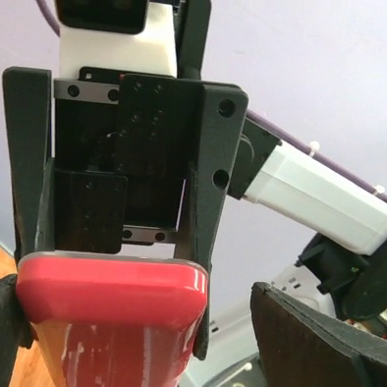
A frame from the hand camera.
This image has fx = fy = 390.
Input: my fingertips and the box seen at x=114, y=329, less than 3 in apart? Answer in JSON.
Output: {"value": true}
